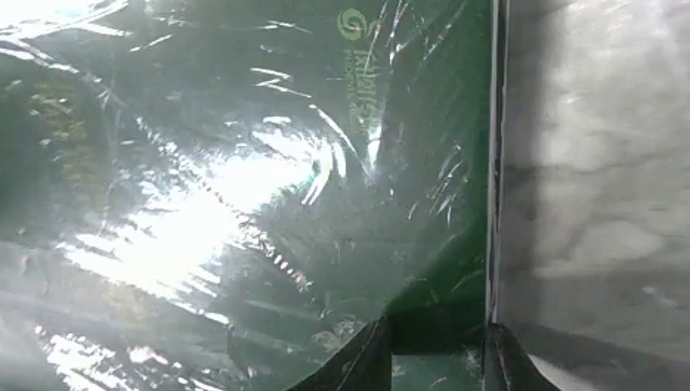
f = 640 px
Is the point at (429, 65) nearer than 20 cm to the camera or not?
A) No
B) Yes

B

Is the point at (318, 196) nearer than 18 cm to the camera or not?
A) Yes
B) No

A

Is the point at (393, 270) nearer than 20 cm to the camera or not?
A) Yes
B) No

A

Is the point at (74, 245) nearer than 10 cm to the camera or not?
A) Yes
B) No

B

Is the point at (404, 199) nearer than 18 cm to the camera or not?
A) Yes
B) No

A

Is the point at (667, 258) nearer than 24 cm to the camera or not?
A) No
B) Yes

B

